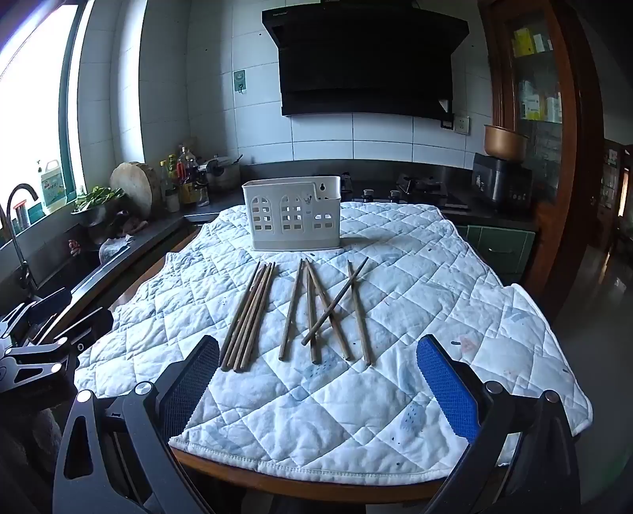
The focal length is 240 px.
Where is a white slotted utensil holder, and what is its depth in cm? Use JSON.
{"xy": [292, 214], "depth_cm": 46.9}
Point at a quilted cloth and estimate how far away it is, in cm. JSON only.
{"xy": [415, 316], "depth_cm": 31.9}
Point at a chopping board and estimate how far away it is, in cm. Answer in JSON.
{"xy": [133, 186], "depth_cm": 80.2}
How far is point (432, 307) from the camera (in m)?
0.333
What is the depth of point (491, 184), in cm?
79.9
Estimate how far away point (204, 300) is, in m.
0.376
